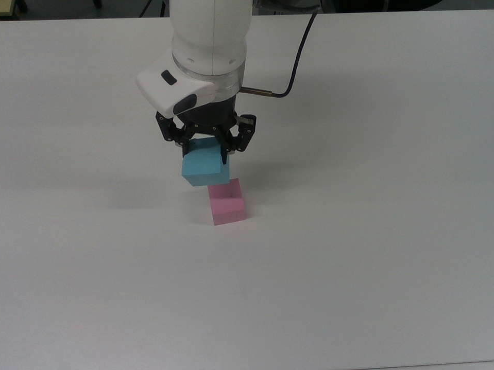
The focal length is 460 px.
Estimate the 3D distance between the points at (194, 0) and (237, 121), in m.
0.223
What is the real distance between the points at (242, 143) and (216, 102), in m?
0.112
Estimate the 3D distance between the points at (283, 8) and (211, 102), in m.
0.145
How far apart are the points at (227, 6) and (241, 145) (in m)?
0.258
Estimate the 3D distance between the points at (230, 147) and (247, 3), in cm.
26.0
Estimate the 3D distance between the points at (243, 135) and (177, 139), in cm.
10.5
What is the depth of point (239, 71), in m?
0.537
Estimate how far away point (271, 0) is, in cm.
54.1
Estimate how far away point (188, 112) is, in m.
0.591
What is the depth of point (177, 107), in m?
0.524
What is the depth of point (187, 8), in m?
0.446
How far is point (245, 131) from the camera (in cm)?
64.6
